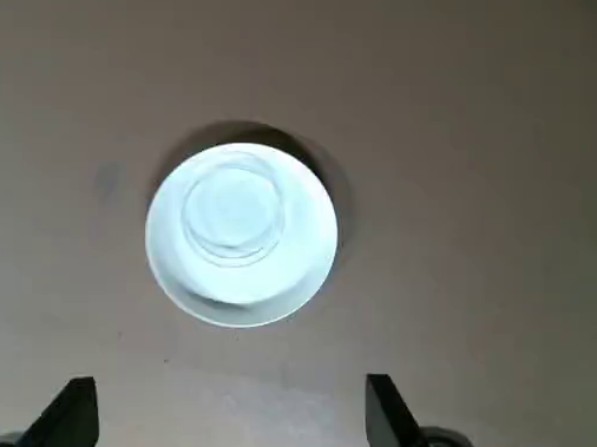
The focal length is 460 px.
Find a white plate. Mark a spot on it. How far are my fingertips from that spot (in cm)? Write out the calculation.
Where the fingertips would meet: at (234, 380), depth ≈ 15.6 cm
White plate: at (241, 223), depth ≈ 45.1 cm
Ahead = object depth − fingertip depth = 45.1 − 15.6 = 29.5 cm
Right of the fingertips ≈ -1.0 cm
Down from the fingertips ≈ -5.1 cm
Total distance = √(ahead² + right² + down²) = √(29.5² + (-1.0)² + (-5.1)²) = 30.0 cm
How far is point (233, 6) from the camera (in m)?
0.406
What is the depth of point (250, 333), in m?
0.483
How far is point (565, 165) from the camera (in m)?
0.454
